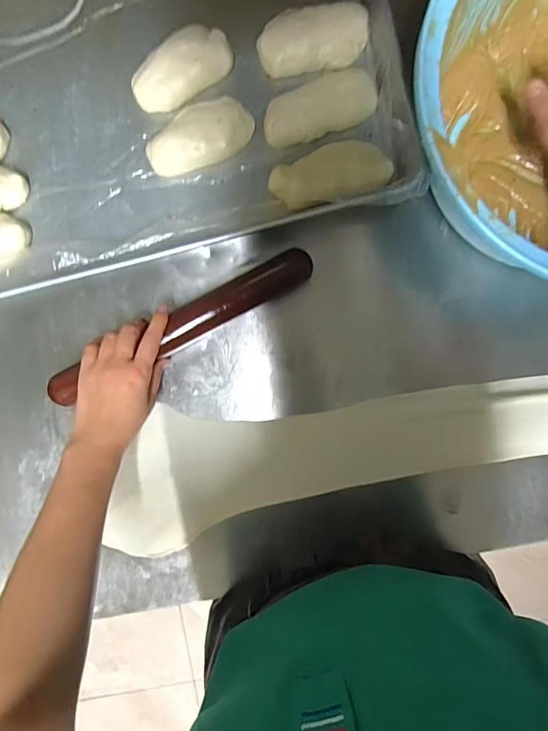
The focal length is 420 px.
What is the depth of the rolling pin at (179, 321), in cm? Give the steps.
Opposite edges: (49, 397), (311, 259)
Actual size ≈ 33.4 cm
Apparent size = √((311 − 49)² + (397 − 259)²) = 296 px
Distance = focal length × actual size ÷ apparent size = 420 × 33.4 ÷ 296 = 47.4 cm
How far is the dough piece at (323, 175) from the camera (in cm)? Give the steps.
Opposite edges: (268, 189), (389, 159)
Actual size ≈ 13.9 cm
Apparent size = √((389 − 268)² + (189 − 159)²) = 125 px
Distance = focal length × actual size ÷ apparent size = 420 × 13.9 ÷ 125 = 46.7 cm
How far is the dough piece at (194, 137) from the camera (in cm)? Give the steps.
Opposite edges: (146, 155), (252, 116)
Actual size ≈ 12.6 cm
Apparent size = √((252 − 146)² + (155 − 116)²) = 113 px
Distance = focal length × actual size ÷ apparent size = 420 × 12.6 ÷ 113 = 46.8 cm
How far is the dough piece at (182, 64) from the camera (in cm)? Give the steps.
Opposite edges: (134, 98), (226, 37)
Actual size ≈ 12.3 cm
Apparent size = √((226 − 134)² + (98 − 37)²) = 110 px
Distance = focal length × actual size ÷ apparent size = 420 × 12.3 ÷ 110 = 47.0 cm
